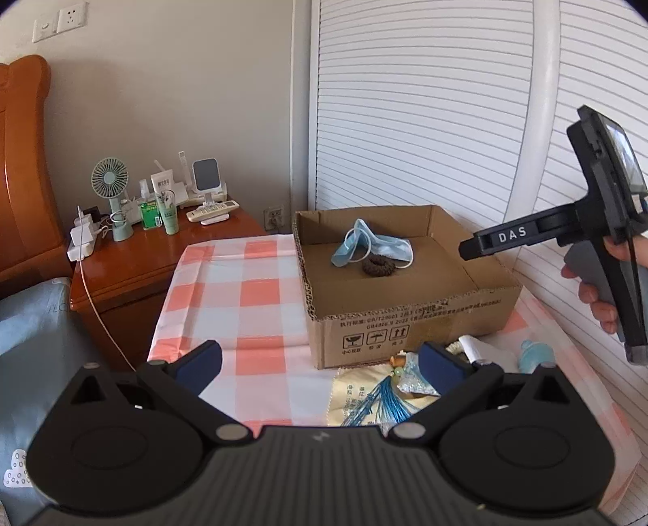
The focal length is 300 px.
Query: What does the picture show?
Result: A gripper faces a cloth-covered table holding an open box and small items, beside a bed and a nightstand, while a hand holds a black device on the right.
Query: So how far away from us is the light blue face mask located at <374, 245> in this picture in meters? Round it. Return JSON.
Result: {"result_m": 0.46}
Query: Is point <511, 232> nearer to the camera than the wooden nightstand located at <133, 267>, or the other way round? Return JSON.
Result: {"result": "point <511, 232>"}
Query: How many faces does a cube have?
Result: A cube has six faces.
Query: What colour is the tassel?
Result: The tassel is blue.
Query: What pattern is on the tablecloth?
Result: It has a checked pattern.
